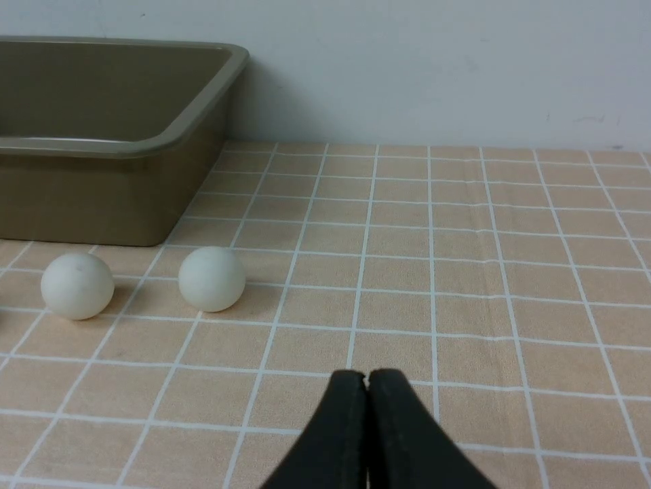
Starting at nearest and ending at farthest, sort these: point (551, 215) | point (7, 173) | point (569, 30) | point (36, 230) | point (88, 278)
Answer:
point (88, 278), point (7, 173), point (36, 230), point (551, 215), point (569, 30)

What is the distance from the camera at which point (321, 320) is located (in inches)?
14.95

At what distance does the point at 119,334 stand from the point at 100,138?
0.950 ft

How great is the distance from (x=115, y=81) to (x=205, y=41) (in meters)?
0.090

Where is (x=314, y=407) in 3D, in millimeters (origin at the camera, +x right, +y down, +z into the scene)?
(-5, 85, 321)

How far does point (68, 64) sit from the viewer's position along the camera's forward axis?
1.870 feet

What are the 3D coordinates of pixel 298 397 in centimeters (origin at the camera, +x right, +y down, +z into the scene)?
(-1.4, 8.1, 32.7)

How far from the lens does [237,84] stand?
583mm

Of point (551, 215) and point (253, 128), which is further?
point (253, 128)

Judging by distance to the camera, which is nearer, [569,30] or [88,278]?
[88,278]

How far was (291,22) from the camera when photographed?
54.6 centimetres

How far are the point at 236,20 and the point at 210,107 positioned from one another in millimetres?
150

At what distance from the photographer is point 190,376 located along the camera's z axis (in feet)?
1.121

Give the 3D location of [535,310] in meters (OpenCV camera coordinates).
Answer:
(0.133, 0.042, 0.385)

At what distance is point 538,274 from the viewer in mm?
417

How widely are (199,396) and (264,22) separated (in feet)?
1.160

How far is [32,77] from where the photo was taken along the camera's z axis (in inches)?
22.79

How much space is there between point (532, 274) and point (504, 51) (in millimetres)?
226

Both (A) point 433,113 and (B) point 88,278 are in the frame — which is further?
(A) point 433,113

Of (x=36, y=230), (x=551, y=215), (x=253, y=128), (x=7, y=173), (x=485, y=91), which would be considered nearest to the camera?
(x=7, y=173)

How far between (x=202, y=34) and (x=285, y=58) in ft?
0.250

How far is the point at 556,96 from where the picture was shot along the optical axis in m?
0.556

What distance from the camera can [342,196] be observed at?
1.678 feet
